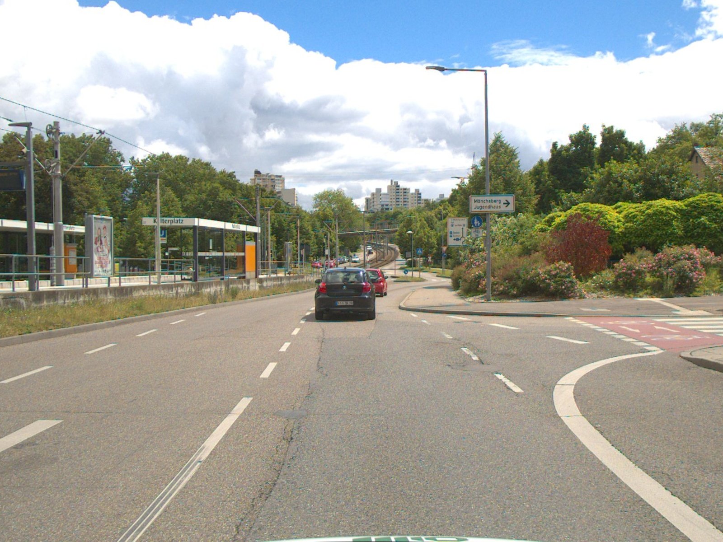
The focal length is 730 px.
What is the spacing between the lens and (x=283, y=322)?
19.5 meters

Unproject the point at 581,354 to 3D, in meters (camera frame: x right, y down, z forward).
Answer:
(3.82, 1.38, 12.63)

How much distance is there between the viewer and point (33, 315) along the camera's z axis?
1733cm

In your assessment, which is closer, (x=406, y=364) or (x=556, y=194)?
(x=406, y=364)

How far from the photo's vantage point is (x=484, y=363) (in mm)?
11814

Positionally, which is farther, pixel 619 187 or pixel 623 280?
pixel 619 187

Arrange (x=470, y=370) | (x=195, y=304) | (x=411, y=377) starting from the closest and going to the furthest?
(x=411, y=377), (x=470, y=370), (x=195, y=304)

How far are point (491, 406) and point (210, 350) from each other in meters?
6.58

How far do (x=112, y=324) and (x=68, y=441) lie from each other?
11422 millimetres

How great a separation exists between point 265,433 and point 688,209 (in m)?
33.6

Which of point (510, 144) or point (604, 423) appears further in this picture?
point (510, 144)

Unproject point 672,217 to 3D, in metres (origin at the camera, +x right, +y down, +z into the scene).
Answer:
(15.20, -2.50, 35.46)

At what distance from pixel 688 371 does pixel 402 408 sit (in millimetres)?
4865

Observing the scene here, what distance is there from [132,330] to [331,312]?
5255 mm

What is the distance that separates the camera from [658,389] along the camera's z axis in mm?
9013

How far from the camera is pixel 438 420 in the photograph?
7458 mm

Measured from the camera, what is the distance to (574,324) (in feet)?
58.7

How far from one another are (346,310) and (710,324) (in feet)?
29.3

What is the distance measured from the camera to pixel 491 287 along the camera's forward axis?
2802cm

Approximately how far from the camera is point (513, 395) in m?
8.90

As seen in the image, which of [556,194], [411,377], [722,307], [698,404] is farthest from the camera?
[556,194]

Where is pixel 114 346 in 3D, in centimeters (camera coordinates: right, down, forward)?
(-463, 135, 1378)

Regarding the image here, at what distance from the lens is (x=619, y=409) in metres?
7.93
